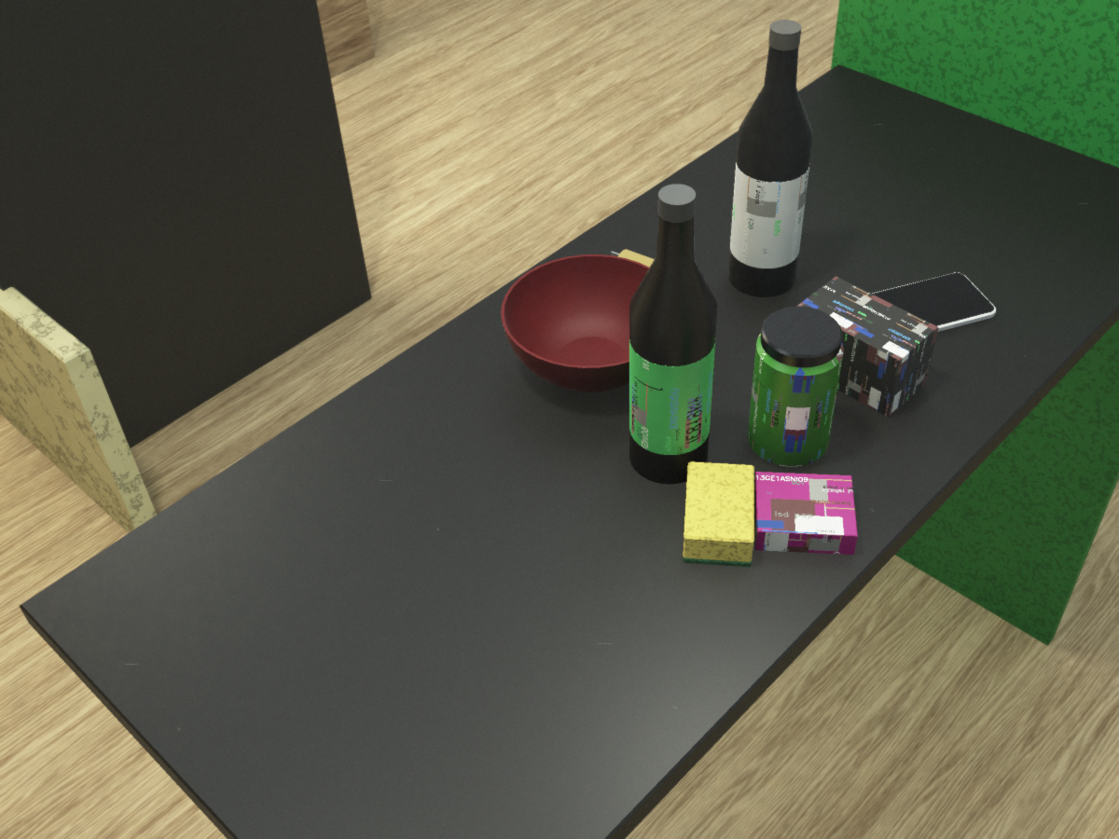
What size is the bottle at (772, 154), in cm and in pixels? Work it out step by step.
True span ≈ 30.5 cm
Edge pixels: (757, 296), (788, 19)
Apparent span = √((788 − 757)² + (296 − 19)²) = 279 px
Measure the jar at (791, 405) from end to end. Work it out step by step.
True span ≈ 15.4 cm
Edge pixels: (783, 465), (805, 307)
Apparent span = √((805 − 783)² + (465 − 307)²) = 160 px
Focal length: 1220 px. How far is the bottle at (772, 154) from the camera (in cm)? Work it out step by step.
Depth = focal length × true span / apparent span = 1220 × 30.5 / 279 = 133.4 cm
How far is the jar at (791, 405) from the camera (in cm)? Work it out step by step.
Depth = focal length × true span / apparent span = 1220 × 15.4 / 160 = 117.4 cm
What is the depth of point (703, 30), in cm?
368.4
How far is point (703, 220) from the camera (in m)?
1.469
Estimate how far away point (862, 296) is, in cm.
123.2
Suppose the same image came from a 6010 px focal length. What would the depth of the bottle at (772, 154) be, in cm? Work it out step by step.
Depth = focal length × true span / apparent span = 6010 × 30.5 / 279 = 657.0 cm
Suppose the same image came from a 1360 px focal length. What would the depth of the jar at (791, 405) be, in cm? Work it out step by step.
Depth = focal length × true span / apparent span = 1360 × 15.4 / 160 = 130.9 cm
